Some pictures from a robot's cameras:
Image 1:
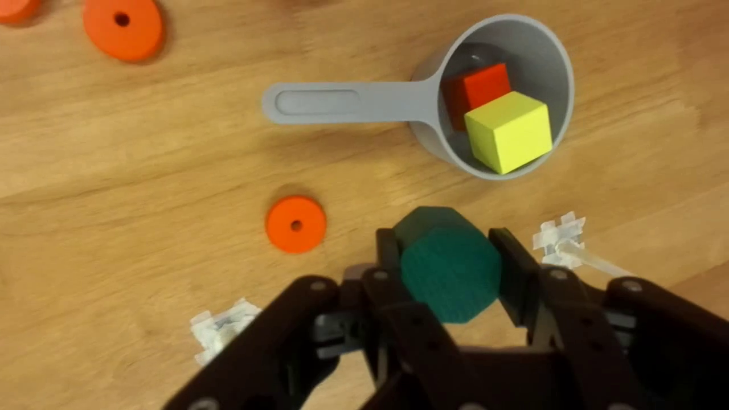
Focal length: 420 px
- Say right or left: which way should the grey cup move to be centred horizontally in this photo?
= left
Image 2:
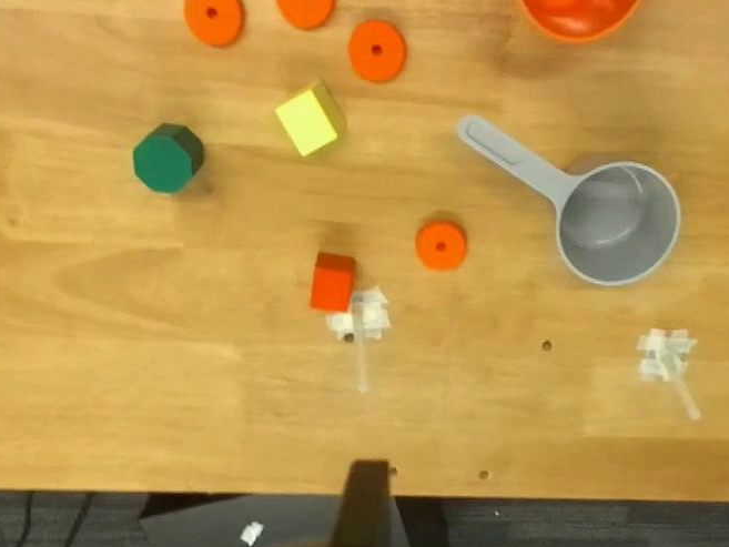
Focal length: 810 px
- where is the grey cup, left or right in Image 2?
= right
